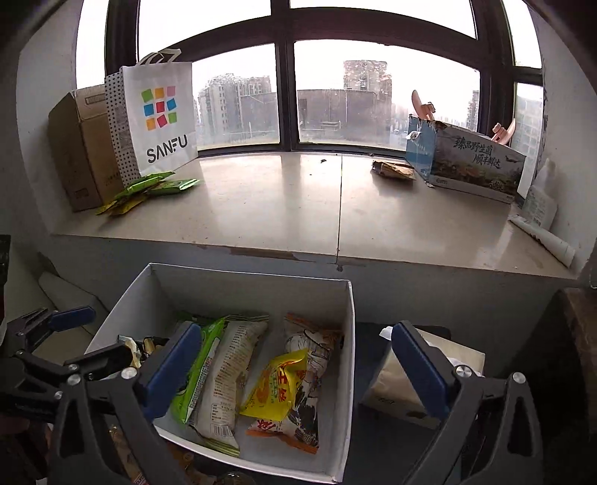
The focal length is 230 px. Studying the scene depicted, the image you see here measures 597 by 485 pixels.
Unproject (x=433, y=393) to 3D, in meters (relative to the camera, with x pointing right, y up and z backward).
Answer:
(0.053, -0.051, -0.064)

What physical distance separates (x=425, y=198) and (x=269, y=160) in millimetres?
442

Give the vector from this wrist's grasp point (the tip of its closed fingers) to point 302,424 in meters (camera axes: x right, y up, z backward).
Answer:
(0.008, -0.135, -0.062)

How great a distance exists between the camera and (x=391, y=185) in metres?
0.457

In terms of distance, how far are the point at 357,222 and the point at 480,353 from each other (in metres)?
0.259

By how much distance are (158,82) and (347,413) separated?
0.873 metres

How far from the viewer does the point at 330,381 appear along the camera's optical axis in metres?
0.266

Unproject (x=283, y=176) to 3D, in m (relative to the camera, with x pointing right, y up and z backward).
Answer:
(-0.024, 0.190, -0.513)

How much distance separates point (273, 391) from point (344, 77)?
2.686 feet

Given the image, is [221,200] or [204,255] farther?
[221,200]

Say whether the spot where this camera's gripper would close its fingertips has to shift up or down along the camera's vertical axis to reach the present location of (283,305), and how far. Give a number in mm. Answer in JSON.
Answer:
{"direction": "down", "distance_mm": 25}

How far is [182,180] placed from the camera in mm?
504

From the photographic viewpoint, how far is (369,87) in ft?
1.841

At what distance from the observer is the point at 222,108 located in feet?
2.247

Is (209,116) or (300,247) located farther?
(209,116)

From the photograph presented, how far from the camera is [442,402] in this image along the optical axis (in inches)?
2.23

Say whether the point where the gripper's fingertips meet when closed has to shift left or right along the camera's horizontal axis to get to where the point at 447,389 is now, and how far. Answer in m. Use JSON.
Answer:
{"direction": "right", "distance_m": 0.053}

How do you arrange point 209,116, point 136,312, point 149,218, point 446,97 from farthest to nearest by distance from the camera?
point 209,116
point 446,97
point 149,218
point 136,312

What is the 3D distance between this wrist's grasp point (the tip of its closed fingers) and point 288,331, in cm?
16.2

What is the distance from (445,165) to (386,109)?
1.065 feet

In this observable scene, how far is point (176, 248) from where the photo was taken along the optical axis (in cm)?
32.4

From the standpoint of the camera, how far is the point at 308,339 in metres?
0.260

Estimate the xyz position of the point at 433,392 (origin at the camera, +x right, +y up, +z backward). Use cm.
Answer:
(5.3, -5.1, -6.4)

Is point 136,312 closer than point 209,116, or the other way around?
point 136,312

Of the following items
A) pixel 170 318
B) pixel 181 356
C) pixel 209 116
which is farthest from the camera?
pixel 209 116

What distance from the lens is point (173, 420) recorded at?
21.8 centimetres

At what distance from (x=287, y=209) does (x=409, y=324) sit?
1.013ft
